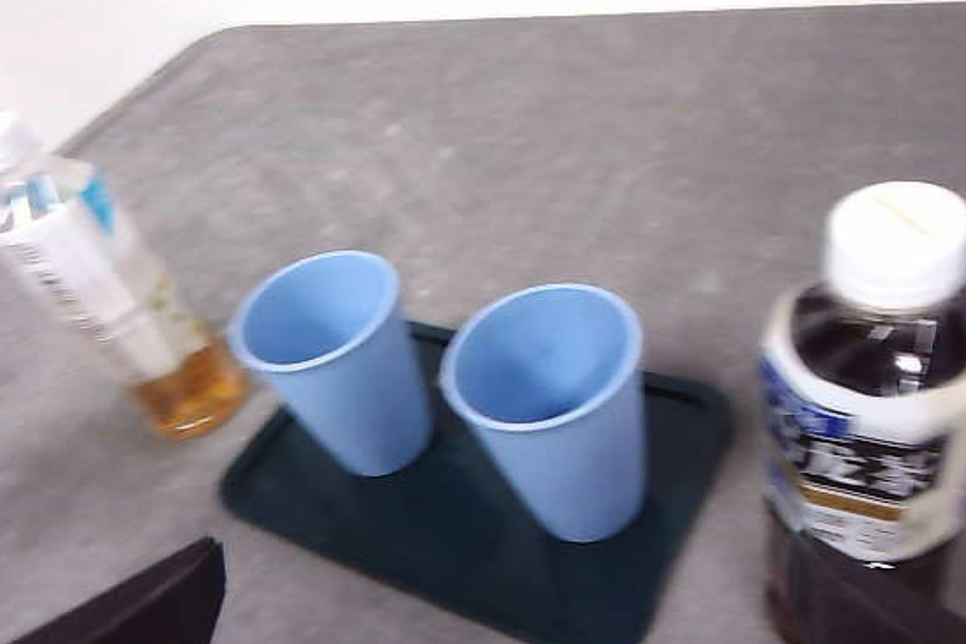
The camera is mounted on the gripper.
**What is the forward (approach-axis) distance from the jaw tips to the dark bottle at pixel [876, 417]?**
0.086 m.

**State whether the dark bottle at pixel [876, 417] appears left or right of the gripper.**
Right.

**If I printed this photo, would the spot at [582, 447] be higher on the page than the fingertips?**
Yes.

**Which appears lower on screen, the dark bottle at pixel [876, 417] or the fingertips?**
The fingertips.

